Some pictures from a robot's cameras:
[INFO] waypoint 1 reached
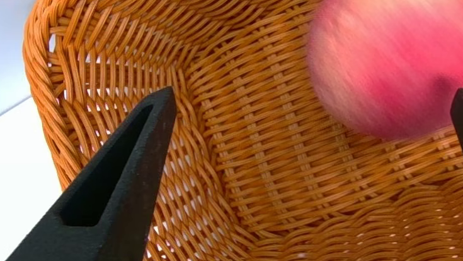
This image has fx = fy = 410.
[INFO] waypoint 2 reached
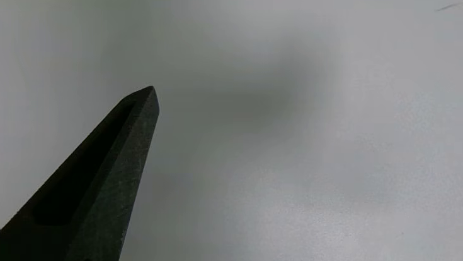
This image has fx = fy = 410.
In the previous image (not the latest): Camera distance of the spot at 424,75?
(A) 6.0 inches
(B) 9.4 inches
(A) 6.0 inches
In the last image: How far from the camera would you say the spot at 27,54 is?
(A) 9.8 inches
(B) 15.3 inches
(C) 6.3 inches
(A) 9.8 inches
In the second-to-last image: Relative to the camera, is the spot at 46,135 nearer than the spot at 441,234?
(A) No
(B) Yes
(A) No
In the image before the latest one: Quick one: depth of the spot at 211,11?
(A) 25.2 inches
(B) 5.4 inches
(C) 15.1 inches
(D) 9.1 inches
(D) 9.1 inches
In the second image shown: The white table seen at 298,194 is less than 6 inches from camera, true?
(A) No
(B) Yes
(A) No
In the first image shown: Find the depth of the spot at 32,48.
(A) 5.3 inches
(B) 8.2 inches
(B) 8.2 inches
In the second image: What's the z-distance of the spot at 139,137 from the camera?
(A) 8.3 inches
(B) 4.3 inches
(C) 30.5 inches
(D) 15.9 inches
(B) 4.3 inches
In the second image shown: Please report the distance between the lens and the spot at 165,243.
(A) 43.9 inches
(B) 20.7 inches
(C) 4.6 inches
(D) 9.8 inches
(D) 9.8 inches
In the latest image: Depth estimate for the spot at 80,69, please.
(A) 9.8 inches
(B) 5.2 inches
(A) 9.8 inches
